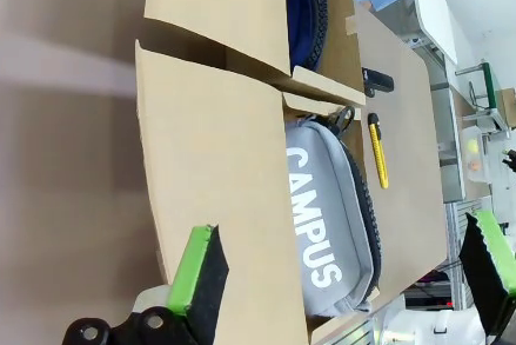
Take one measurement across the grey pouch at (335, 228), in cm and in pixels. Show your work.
Physical size ≈ 18.6 cm
Edge pixels: (321, 123), (347, 312)
Size in the image = sqrt((347 - 321)^2 + (312 - 123)^2) = 191 px
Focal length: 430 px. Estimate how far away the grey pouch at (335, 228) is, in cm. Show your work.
Distance from the camera = focal length * physical size / size in the image = 430 * 18.6 / 191 = 41.9 cm
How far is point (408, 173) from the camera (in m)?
0.943
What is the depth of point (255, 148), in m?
0.323
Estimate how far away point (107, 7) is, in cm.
32.7
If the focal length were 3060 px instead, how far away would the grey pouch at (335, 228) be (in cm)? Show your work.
Distance from the camera = focal length * physical size / size in the image = 3060 * 18.6 / 191 = 298.0 cm
